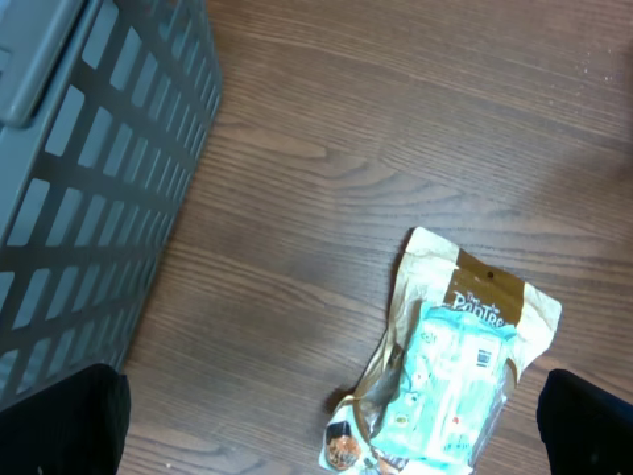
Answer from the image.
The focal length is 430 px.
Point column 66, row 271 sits 21.3 cm from the camera.
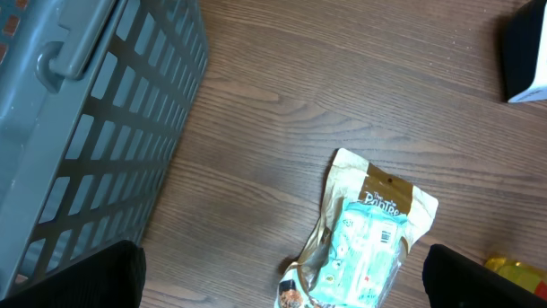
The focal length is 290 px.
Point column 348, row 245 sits 33.7 cm from the camera.
